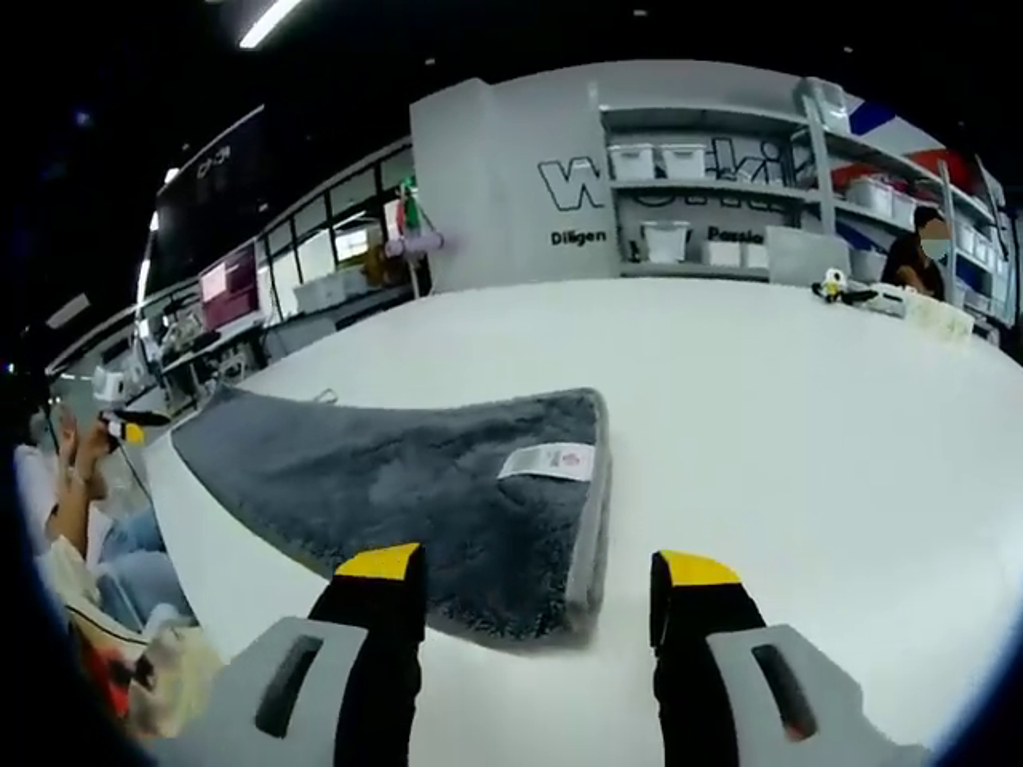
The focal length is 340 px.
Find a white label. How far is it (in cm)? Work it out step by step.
Position in the image: (547, 462)
Edge pixels: (506, 459), (594, 463)
Apparent size = sqrt((594 - 506)^2 + (463 - 459)^2) = 88 px
Actual size ≈ 5.2 cm
Depth = focal length * actual size / apparent size = 340 * 5.2 / 88 = 20.1 cm
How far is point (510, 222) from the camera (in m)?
2.543
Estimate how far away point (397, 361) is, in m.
0.499
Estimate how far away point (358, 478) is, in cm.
21.4
